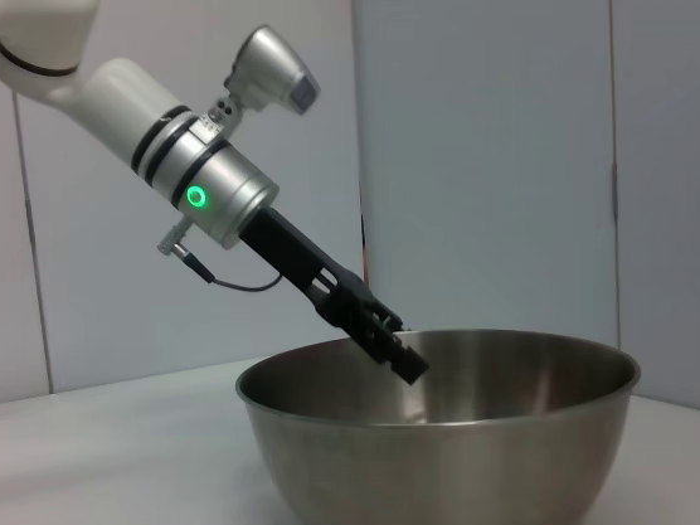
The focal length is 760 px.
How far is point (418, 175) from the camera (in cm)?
87.9
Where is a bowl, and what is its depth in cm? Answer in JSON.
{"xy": [450, 465], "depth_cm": 33.6}
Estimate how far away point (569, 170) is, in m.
0.68
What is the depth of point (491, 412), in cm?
48.9
